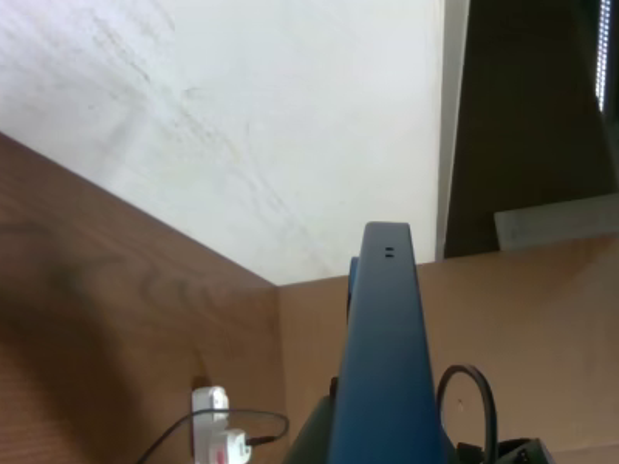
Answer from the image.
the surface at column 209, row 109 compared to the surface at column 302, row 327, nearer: The surface at column 209, row 109
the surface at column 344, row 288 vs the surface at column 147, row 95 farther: The surface at column 344, row 288
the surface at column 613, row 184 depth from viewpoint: 0.966 m
